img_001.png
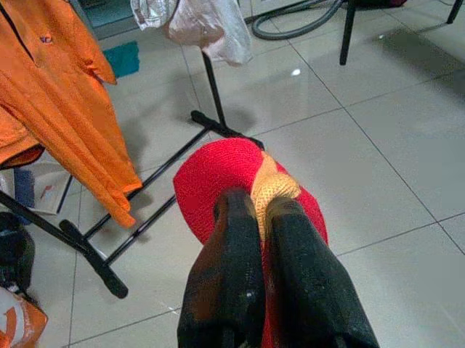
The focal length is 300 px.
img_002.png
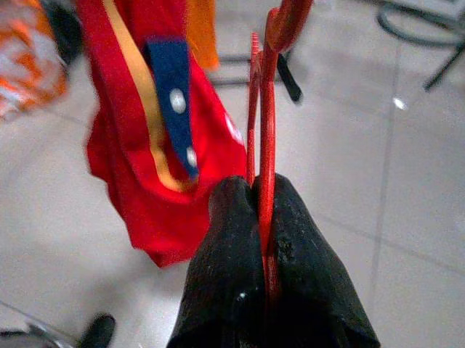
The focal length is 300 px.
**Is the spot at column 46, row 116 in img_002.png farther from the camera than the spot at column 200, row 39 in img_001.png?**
Yep

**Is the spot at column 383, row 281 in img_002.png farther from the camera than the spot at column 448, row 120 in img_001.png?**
Nope

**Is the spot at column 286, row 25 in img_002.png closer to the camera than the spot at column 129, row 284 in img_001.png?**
Yep

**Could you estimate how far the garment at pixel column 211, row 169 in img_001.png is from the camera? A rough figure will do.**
11 cm

